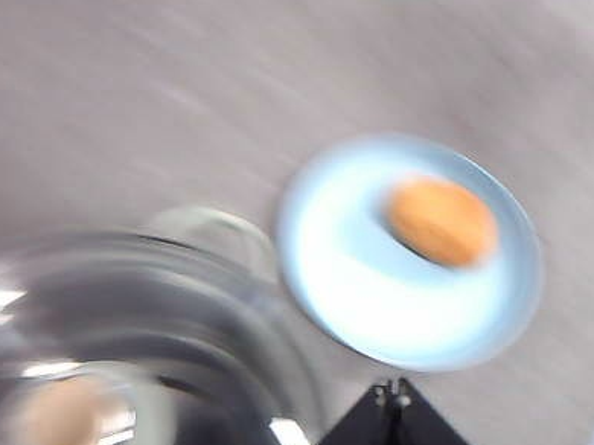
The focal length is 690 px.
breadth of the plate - 22.0 centimetres
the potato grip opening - 6.3 centimetres
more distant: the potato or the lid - the potato
